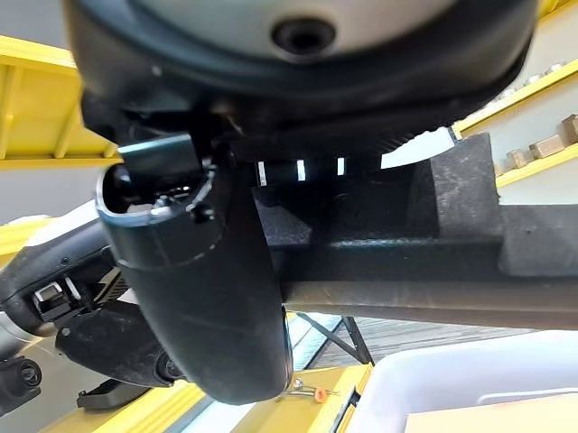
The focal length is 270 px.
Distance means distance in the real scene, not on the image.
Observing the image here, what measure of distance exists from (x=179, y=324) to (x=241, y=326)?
0.051ft

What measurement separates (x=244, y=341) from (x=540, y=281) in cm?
7.6

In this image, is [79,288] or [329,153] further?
[79,288]

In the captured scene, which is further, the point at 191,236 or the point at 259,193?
the point at 259,193

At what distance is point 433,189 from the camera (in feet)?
0.264

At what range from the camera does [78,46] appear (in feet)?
0.158

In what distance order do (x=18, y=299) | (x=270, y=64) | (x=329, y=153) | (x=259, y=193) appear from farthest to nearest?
1. (x=18, y=299)
2. (x=259, y=193)
3. (x=329, y=153)
4. (x=270, y=64)

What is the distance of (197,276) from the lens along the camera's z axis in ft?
0.200

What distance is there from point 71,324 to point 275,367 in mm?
143

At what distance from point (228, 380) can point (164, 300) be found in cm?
3.5

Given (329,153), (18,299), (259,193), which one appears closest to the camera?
(329,153)

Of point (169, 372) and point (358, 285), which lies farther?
point (169, 372)

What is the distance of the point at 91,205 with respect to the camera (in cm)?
16.2

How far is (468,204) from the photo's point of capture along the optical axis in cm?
7.6

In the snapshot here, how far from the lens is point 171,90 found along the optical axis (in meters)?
0.051

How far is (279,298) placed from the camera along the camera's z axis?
0.263 ft

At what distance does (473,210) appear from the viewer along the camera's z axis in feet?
0.245

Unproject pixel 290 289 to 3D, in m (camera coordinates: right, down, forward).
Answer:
(0.000, 0.020, 0.083)

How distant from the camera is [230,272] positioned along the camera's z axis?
6.3 centimetres

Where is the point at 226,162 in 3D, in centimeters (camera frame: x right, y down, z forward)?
(-1.4, -1.4, 6.1)

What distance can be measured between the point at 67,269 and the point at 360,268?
0.511 feet

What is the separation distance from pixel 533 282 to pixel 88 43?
10.7 centimetres

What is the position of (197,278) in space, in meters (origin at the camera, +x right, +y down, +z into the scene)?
(-0.021, 0.012, 0.061)
